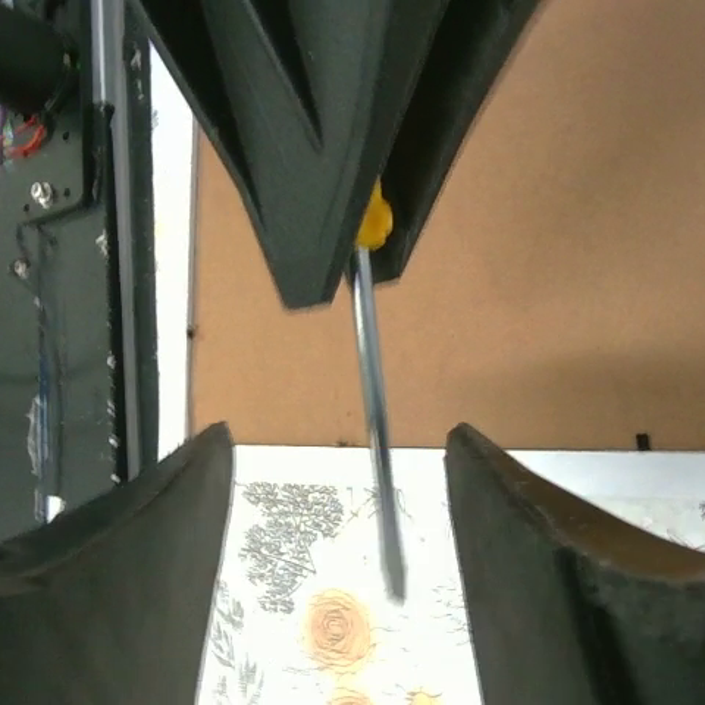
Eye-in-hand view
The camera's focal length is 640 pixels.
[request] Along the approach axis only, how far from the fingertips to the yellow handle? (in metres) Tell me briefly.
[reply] Looks like 0.023 m.
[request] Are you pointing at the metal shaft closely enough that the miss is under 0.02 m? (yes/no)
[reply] No
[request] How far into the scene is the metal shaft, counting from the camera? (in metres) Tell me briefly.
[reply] Its depth is about 0.141 m.
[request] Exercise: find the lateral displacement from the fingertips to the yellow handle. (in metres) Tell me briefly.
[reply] About 0.008 m to the right.
